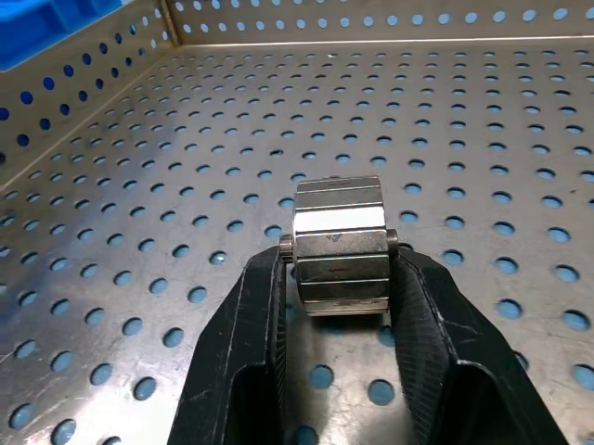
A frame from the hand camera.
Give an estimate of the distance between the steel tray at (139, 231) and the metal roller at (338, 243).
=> From the steel tray at (139, 231) to the metal roller at (338, 243) it is 3.4 inches.
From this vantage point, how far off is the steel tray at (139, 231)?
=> Looking through the camera, the steel tray at (139, 231) is about 5.5 inches away.
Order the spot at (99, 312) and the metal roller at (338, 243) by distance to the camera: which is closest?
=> From the camera's viewpoint, the closer of the spot at (99, 312) and the metal roller at (338, 243) is the metal roller at (338, 243).
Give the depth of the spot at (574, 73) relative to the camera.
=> From the lens, the spot at (574, 73) is about 7.0 inches away.
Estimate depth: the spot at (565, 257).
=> The camera sees the spot at (565, 257) at a depth of 4.3 inches.
